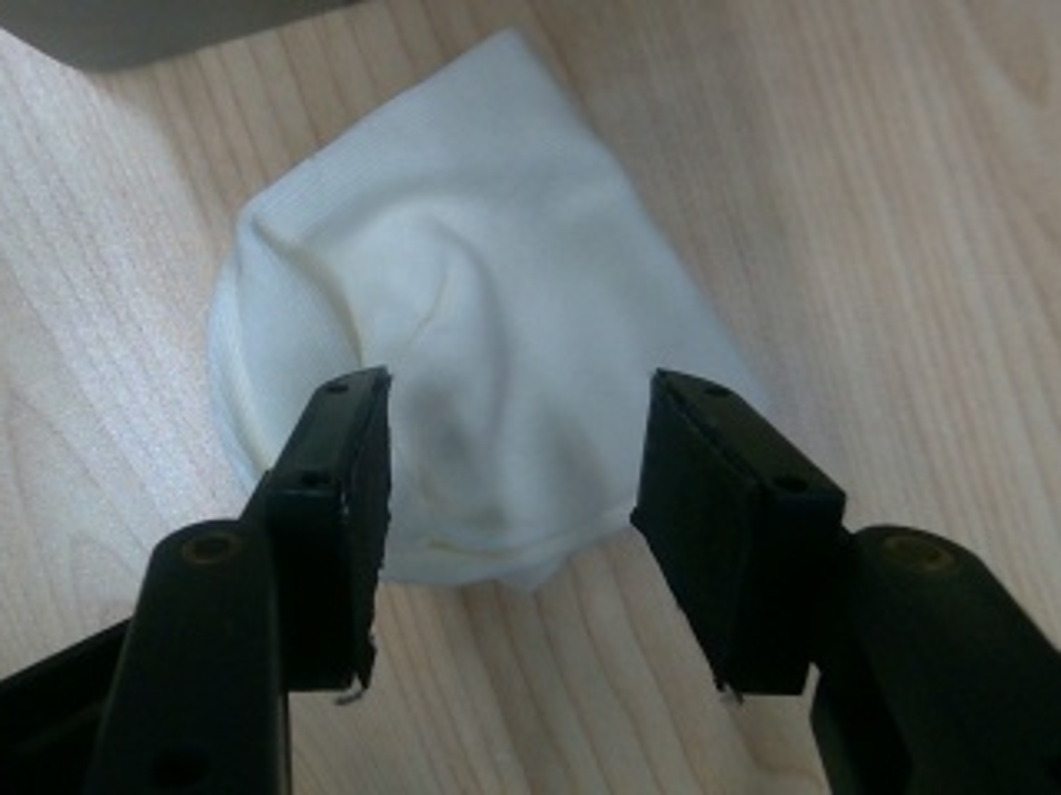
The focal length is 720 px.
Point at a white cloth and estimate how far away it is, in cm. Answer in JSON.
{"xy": [455, 256], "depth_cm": 12.4}
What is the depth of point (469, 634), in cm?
15.8
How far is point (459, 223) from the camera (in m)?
0.125
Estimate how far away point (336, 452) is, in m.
0.080
